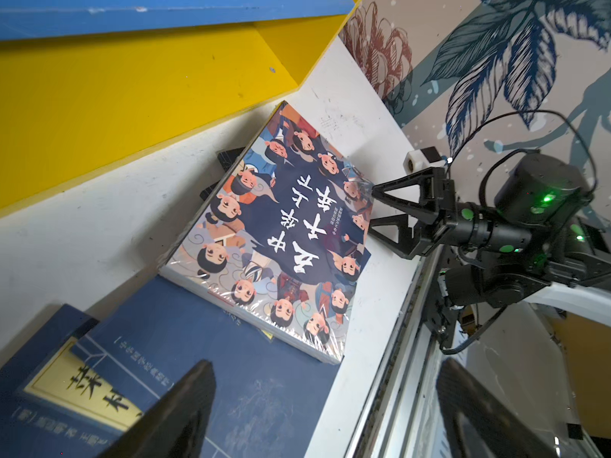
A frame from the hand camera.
The depth of the yellow title label at column 79, row 390 is 17 centimetres.
The camera sees pixel column 212, row 291 at a depth of 21 centimetres.
Comparing pixel column 327, row 177 with pixel column 514, row 15, the object at greater depth is pixel column 514, row 15.
Of pixel column 425, row 329 and pixel column 36, row 334, the camera is closer to pixel column 36, row 334.
The distance between the lens and pixel column 424, row 414 is 34 centimetres.
